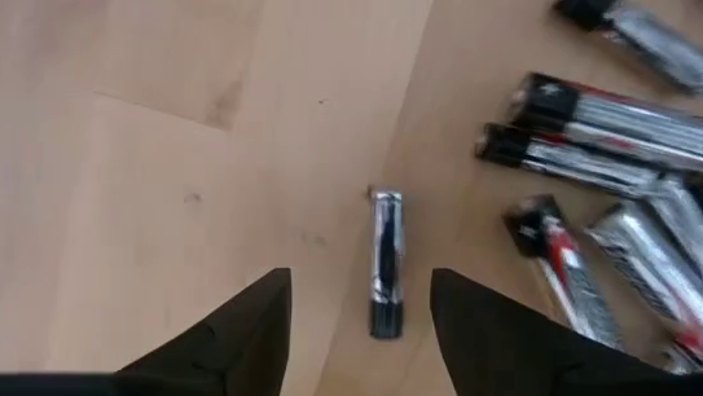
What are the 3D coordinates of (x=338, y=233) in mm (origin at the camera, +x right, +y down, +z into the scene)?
(-4, 10, 122)

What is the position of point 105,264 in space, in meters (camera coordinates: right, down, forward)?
(-0.078, 0.021, 0.129)

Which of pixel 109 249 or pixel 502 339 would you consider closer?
pixel 502 339

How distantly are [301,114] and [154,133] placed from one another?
1.76 inches

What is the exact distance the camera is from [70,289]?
131mm

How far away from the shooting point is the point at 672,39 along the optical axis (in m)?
0.106

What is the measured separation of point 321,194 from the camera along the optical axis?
121 mm

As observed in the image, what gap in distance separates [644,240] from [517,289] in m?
0.033

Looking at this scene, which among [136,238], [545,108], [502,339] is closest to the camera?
[502,339]

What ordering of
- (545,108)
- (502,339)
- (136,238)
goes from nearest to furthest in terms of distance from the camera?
1. (502,339)
2. (545,108)
3. (136,238)

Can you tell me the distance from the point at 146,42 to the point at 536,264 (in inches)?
5.00

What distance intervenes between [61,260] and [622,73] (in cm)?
17.3

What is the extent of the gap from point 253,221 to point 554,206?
8.4 cm

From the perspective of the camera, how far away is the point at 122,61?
0.396ft

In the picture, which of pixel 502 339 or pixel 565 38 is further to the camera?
pixel 565 38

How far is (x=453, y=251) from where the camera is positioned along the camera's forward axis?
121 mm

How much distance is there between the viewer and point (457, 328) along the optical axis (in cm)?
9.2

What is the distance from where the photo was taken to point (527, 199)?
11.7 cm

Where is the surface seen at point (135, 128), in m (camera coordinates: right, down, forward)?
(-0.065, -0.021, 0.123)

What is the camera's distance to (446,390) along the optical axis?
0.126m

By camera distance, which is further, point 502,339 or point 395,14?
point 395,14

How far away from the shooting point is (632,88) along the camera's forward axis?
0.369 ft

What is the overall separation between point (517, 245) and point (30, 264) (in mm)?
152
